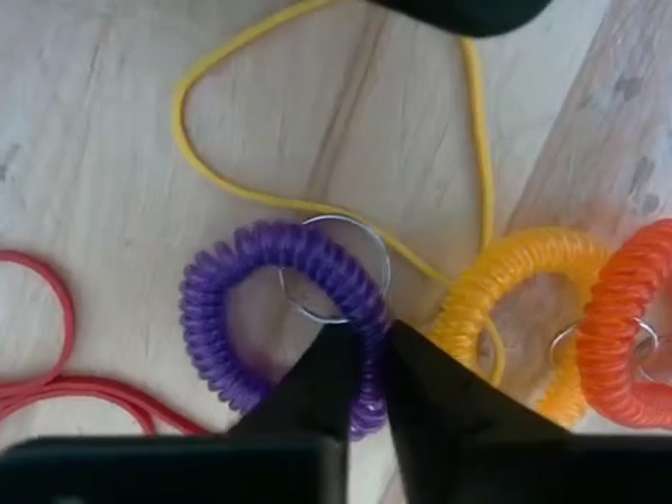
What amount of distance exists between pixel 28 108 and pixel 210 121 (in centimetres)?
3.5

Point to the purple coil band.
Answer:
(276, 322)

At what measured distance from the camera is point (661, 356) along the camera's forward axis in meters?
0.114

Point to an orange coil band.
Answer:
[661,336]

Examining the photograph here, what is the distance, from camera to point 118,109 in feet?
0.288

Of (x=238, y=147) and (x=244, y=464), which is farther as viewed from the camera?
(x=238, y=147)

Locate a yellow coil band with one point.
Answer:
(517, 303)

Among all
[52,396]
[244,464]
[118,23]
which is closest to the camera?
[244,464]

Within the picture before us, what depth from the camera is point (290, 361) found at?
0.108 m

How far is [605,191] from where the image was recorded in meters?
0.104

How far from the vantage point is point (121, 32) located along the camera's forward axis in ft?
0.275

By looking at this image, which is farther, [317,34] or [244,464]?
[317,34]

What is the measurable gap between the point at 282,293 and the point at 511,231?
54 mm

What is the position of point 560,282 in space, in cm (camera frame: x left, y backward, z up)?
(-5.3, -10.8, -0.7)

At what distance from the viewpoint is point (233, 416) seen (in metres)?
0.112

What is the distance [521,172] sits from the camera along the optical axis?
0.331 feet

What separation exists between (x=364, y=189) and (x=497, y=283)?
1.37 inches

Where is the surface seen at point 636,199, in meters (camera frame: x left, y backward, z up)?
(-0.069, -0.106, 0.012)

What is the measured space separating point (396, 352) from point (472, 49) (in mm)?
62

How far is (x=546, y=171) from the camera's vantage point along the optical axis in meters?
0.101
